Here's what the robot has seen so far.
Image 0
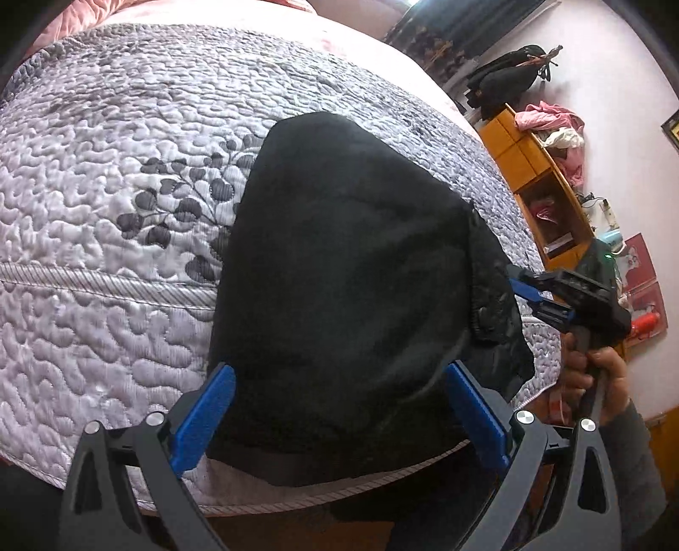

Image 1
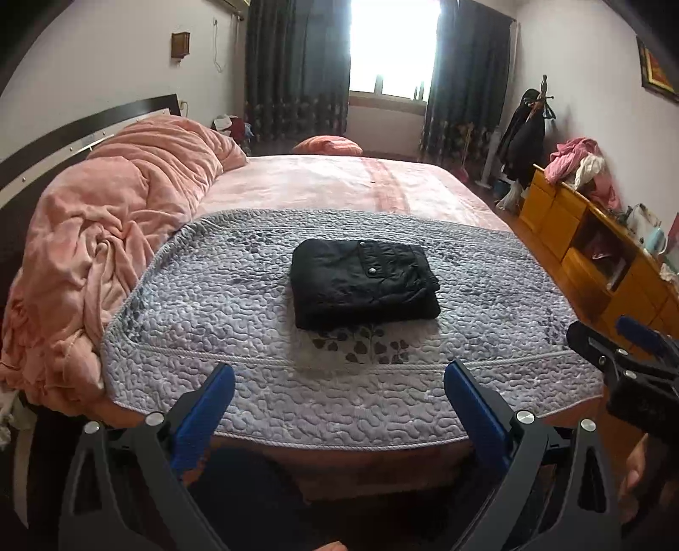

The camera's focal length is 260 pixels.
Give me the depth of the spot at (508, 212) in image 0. Along the camera's viewing axis, the spot at (508, 212) in image 0 is 21.3 inches out.
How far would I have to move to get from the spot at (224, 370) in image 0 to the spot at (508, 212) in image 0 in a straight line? The spot at (508, 212) in image 0 lies at a distance from the spot at (224, 370) in image 0 of about 27.2 inches.
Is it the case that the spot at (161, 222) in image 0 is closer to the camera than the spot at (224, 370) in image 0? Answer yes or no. No
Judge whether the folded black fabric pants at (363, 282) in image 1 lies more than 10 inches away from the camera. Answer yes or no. Yes
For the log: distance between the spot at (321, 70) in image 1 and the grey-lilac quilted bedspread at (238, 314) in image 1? The distance of the spot at (321, 70) in image 1 from the grey-lilac quilted bedspread at (238, 314) in image 1 is about 127.4 inches.
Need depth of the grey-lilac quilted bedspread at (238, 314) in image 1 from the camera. The grey-lilac quilted bedspread at (238, 314) in image 1 lies at roughly 21.7 inches from the camera.
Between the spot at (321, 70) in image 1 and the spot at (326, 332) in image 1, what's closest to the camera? Between the spot at (321, 70) in image 1 and the spot at (326, 332) in image 1, the one more in the foreground is the spot at (326, 332) in image 1.
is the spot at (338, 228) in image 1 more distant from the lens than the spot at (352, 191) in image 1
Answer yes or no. No
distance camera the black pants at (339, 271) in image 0 Along the camera's viewing axis, the black pants at (339, 271) in image 0 is 5.4 inches out.
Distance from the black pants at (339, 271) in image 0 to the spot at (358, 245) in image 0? Taking depth into account, the spot at (358, 245) in image 0 and the black pants at (339, 271) in image 0 are 0.8 inches apart.
